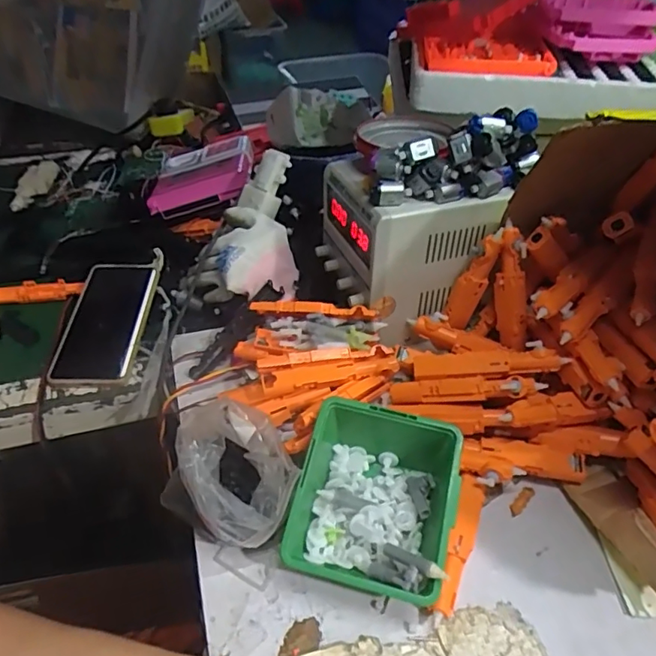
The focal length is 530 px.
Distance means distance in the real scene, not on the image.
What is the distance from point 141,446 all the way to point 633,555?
0.857 m

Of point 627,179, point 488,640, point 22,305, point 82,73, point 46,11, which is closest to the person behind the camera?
point 488,640

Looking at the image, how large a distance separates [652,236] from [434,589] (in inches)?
12.90

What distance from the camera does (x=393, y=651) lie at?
35.5cm

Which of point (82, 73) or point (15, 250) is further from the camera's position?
point (82, 73)

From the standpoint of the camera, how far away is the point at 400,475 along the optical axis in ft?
1.400

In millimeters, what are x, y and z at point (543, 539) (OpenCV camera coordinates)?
(168, 165, 414)

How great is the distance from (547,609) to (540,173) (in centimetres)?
32.5

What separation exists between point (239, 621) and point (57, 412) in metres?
0.271

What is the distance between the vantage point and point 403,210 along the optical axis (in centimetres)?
43.9

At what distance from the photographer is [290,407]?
17.86 inches

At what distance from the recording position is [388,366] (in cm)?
46.7

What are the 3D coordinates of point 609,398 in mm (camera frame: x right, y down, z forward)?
(229, 58, 432)

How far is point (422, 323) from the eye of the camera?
0.492 meters

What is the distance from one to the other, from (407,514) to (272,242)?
0.290 metres

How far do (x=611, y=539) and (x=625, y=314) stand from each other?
0.568 feet

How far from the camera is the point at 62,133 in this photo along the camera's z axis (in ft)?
2.753

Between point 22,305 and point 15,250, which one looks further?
point 15,250

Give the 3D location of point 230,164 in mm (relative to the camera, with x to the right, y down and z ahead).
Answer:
(-123, -207, 672)

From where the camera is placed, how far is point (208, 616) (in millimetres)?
367

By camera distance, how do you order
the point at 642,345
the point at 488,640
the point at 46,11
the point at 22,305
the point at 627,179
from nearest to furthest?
the point at 488,640, the point at 642,345, the point at 627,179, the point at 22,305, the point at 46,11

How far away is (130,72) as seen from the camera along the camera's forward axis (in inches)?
30.56

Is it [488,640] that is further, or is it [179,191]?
[179,191]
